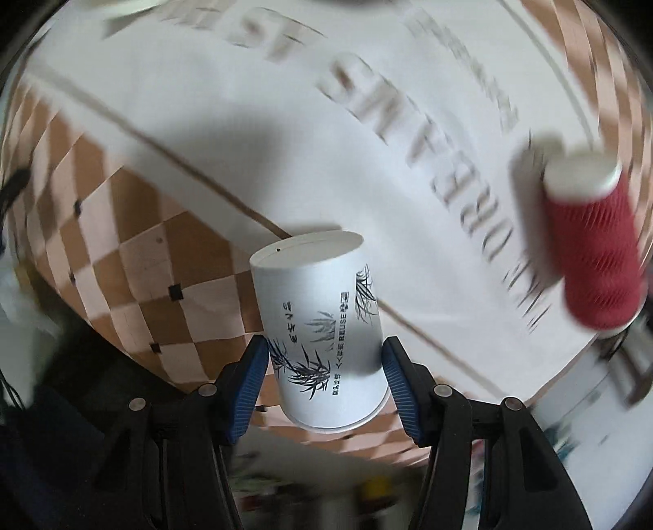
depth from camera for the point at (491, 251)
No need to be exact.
17 centimetres.

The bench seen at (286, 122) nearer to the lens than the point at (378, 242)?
Yep.

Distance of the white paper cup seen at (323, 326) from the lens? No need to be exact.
10 centimetres.

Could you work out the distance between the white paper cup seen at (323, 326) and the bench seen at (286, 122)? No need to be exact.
12 centimetres.

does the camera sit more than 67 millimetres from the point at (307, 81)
Yep.

